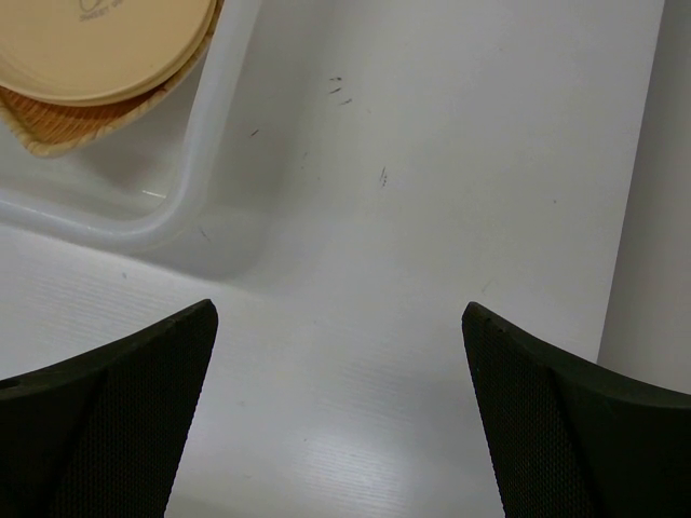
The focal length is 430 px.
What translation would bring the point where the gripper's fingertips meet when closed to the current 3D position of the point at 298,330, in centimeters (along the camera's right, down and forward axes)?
(-4.2, 4.4, 20.8)

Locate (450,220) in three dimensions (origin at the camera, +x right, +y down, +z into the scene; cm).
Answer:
(8.6, -3.2, 37.9)

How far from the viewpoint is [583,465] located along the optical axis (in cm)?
7.0

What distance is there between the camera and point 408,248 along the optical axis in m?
0.37

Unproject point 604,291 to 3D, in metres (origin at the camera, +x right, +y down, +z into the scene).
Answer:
(0.230, 0.033, 0.389)

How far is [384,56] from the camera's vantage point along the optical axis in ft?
1.27

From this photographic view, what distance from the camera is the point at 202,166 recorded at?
0.777ft

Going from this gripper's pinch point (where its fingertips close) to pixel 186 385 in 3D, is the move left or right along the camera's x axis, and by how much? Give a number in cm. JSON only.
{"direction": "left", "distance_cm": 4.3}

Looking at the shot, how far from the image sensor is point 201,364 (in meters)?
0.14

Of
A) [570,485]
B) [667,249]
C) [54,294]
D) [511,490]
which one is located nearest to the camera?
[570,485]

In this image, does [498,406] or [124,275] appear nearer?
[498,406]

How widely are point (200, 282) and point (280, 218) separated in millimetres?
85

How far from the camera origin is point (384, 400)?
0.36 m

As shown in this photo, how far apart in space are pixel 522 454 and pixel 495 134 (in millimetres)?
347

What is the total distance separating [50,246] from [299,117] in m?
0.23

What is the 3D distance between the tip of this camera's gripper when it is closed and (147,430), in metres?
0.07

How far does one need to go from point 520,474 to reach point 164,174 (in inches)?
13.59

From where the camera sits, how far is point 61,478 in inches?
2.81

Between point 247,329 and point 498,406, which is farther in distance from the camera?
point 247,329

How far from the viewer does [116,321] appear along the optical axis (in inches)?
13.44

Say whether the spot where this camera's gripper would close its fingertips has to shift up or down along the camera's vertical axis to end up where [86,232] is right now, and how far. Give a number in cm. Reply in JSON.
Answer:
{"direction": "up", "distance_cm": 3.2}

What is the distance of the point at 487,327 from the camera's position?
121 mm

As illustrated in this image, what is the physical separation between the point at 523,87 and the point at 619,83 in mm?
100

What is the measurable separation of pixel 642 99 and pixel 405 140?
243 millimetres

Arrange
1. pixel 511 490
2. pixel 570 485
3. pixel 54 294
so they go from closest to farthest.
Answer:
pixel 570 485
pixel 511 490
pixel 54 294

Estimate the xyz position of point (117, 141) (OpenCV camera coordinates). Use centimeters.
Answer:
(-19.9, -9.5, 35.1)

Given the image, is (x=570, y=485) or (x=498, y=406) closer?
(x=570, y=485)
